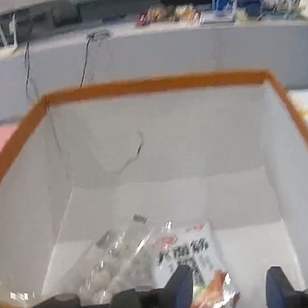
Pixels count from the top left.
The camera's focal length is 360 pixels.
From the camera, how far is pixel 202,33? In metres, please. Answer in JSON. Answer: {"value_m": 1.41}
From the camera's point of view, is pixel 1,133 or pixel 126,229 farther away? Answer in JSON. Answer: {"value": "pixel 1,133"}
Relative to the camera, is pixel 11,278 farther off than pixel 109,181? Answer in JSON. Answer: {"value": false}
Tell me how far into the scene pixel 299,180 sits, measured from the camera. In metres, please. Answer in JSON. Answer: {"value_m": 0.23}
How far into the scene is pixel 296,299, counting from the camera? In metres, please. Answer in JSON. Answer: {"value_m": 0.08}
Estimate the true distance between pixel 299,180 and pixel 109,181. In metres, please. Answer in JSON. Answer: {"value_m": 0.19}
